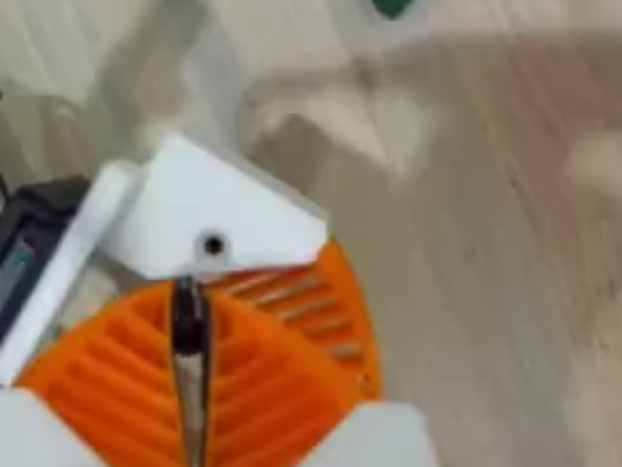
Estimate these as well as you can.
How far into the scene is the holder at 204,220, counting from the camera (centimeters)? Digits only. 23.2
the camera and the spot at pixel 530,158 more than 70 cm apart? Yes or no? No
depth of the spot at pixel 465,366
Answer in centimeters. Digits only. 41.0
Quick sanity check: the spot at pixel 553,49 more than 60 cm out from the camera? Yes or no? No
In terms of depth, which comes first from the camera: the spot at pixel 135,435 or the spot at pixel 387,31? spot at pixel 135,435
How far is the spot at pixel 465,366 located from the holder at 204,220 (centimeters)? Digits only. 21.5
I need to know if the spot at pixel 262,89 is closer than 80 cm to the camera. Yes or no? Yes
